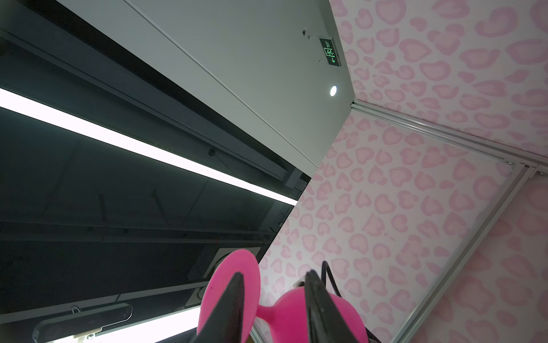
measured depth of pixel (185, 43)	130.1 centimeters
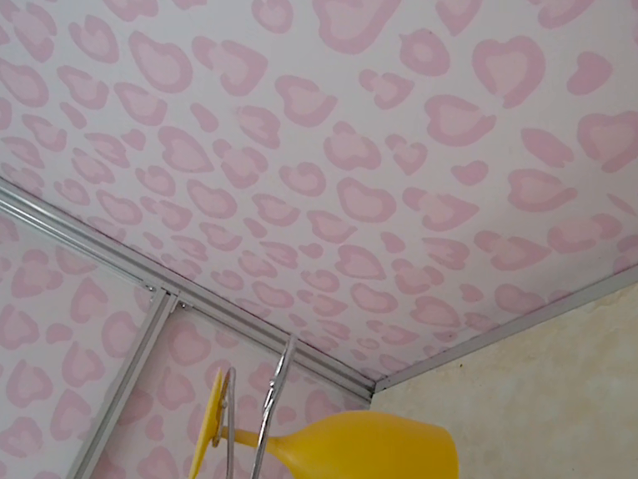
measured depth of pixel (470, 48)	47.7 centimeters
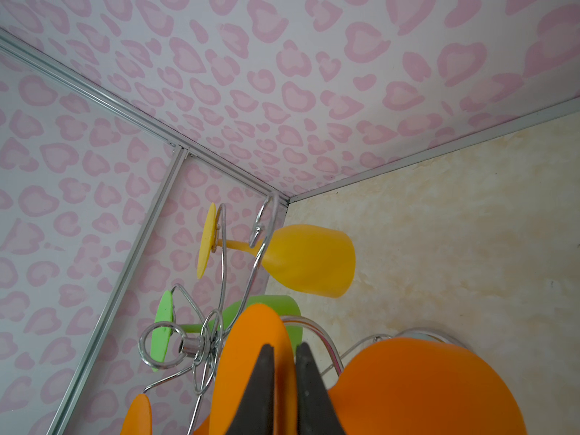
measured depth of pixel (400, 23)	33.1 centimeters
